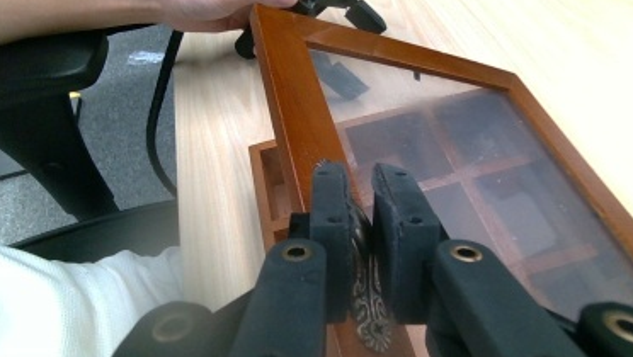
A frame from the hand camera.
the spot at pixel [128, 191] to the small metal clasp seen at [366, 313] straight line (metres): 1.182
depth to the small metal clasp seen at [366, 313] (metres): 0.094
measured depth of the spot at pixel [611, 164] (metres): 0.281
